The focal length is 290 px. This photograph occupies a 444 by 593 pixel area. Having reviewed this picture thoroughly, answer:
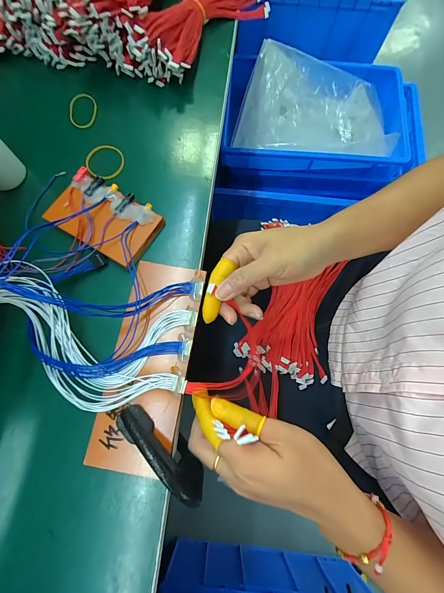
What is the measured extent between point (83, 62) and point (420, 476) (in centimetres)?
60.0

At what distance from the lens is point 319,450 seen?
0.244m

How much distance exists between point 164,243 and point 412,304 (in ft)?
0.829

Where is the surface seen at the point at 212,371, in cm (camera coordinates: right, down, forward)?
(-1.4, 10.6, 40.8)

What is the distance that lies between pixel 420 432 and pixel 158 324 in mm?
237

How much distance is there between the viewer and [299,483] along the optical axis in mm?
227

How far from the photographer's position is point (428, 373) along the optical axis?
0.740 feet

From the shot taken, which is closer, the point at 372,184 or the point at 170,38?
the point at 170,38

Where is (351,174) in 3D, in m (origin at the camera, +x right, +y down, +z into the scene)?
(0.314, -0.295, 0.699)

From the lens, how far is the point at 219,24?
1.382ft

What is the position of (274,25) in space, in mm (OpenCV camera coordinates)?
(165, -851, 907)

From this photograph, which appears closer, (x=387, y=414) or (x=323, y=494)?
(x=323, y=494)

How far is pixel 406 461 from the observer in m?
0.227

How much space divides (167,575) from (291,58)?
3.991 ft

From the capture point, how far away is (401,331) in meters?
0.258

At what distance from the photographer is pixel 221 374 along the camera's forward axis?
0.408m

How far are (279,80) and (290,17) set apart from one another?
419mm

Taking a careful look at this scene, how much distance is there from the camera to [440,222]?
0.267m

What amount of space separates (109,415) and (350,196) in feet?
2.573

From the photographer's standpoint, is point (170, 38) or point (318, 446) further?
point (170, 38)

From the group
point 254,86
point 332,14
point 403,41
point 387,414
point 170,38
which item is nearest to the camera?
point 387,414

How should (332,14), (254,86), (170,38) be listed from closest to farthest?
1. (170,38)
2. (254,86)
3. (332,14)

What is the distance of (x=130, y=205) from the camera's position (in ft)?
1.061
